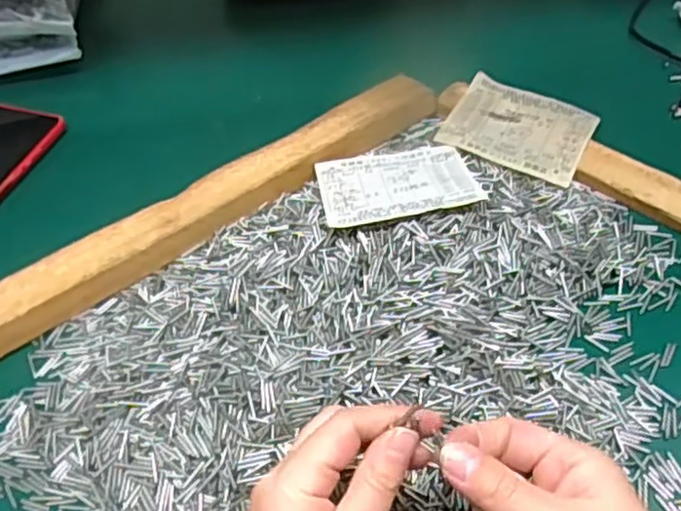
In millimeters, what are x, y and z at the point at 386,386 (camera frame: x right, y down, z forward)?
(26, 75, 393)

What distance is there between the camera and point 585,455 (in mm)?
284

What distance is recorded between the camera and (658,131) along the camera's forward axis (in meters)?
0.539

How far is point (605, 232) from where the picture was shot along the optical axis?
0.468 meters

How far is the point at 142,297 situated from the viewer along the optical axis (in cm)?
46.6

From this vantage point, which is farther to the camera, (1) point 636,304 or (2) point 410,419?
(1) point 636,304

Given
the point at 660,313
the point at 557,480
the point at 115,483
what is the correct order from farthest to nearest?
the point at 660,313, the point at 115,483, the point at 557,480

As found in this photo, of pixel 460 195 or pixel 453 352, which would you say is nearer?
pixel 453 352

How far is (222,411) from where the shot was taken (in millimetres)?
398

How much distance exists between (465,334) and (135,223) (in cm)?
24.0

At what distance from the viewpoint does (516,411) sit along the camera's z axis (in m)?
0.382

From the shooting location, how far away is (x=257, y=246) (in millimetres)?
479

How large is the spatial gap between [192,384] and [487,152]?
277 mm

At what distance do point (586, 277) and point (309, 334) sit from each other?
7.33 inches

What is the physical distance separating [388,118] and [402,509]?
0.309 meters

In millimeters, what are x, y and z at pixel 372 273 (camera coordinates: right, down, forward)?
(21, 12, 451)

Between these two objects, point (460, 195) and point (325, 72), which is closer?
point (460, 195)

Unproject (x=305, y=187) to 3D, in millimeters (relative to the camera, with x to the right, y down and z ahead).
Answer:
(-26, -51, 518)

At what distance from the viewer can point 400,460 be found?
0.289 m

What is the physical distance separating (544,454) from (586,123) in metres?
0.321

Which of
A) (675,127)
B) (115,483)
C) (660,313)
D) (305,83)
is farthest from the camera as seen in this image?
(305,83)

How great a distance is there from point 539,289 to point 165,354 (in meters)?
0.243

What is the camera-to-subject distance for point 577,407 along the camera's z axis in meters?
0.389
